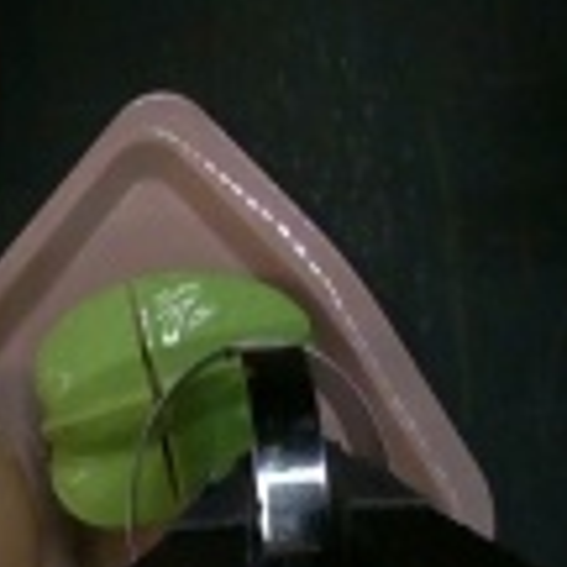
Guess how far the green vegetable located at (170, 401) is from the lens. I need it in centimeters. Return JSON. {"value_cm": 20.0}
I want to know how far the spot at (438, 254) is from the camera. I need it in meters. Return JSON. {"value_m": 0.243}
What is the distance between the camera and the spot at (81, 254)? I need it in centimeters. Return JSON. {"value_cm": 23.9}
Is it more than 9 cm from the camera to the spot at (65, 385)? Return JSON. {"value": true}
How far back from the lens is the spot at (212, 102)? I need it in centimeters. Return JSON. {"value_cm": 24.8}
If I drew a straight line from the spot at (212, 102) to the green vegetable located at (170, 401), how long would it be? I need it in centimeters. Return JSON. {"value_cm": 7.8}
